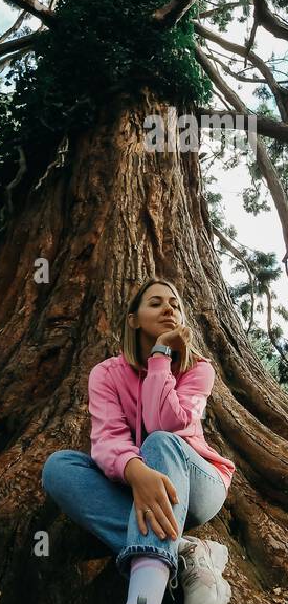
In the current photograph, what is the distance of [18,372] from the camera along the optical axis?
2.78m

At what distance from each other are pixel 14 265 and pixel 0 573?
175cm

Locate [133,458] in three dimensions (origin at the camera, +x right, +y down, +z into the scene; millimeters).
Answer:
(-22, 417, 1894)

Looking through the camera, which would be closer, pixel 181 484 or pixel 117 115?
pixel 181 484

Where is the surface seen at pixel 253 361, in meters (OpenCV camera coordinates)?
(0.55, 0.27, 3.21)

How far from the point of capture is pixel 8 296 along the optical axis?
3336mm

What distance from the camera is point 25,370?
2.78 metres

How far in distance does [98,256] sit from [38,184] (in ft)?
2.74

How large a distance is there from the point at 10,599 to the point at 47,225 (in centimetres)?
196

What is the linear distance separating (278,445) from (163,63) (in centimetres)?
257

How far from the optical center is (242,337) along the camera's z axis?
3293mm

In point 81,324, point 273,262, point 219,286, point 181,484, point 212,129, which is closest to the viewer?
point 181,484

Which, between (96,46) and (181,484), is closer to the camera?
(181,484)

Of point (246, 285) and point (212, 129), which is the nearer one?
point (212, 129)

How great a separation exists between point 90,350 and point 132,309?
428mm

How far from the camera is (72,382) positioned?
2646mm

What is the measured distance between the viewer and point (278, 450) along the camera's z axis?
2.64 meters

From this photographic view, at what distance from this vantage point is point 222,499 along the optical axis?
2159 mm

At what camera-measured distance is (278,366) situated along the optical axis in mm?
4868

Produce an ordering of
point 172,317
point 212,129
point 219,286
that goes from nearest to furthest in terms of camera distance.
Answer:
point 172,317 → point 219,286 → point 212,129

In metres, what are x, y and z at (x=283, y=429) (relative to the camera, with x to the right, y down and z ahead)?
(0.61, 0.53, 2.89)

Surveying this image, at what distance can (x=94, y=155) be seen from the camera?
376cm

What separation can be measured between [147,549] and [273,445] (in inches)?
39.9
